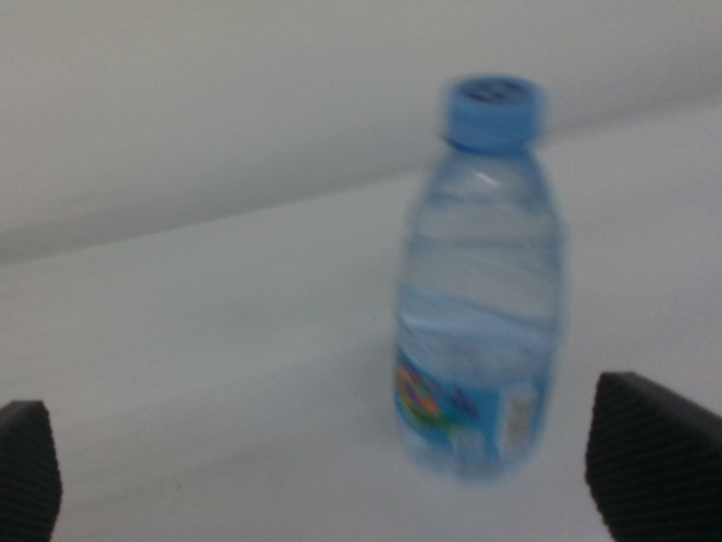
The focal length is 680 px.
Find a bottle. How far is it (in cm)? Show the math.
Pixel: (448, 359)
Endpoints: (471, 478), (490, 76)
Size in the image = sqrt((490 - 471)^2 + (478 - 76)^2) = 402 px
Physical size ≈ 16.8 cm
Distance = focal length * physical size / size in the image = 680 * 16.8 / 402 = 28.4 cm
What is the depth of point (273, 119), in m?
0.525
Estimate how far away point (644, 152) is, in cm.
52.5
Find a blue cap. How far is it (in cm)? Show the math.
Pixel: (492, 100)
Endpoints: (447, 108), (538, 117)
Size in the image = sqrt((538 - 447)^2 + (117 - 108)^2) = 91 px
Physical size ≈ 3.0 cm
Distance = focal length * physical size / size in the image = 680 * 3.0 / 91 = 22.4 cm
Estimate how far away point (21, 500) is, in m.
0.085
